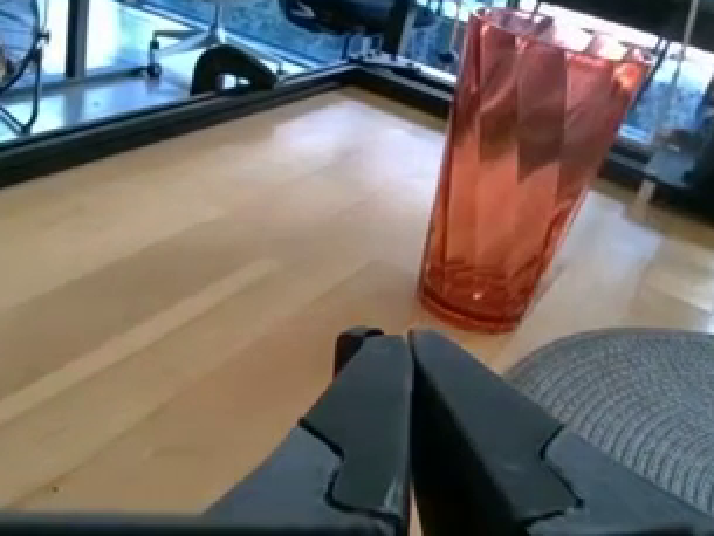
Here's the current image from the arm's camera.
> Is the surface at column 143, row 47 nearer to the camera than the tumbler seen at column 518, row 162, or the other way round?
the tumbler seen at column 518, row 162
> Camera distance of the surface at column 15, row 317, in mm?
~343 mm
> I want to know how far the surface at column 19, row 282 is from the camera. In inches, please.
~14.5 in
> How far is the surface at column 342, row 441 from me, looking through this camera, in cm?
~7.2 cm
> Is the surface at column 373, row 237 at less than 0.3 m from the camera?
no
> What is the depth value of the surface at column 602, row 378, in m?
~0.404 m
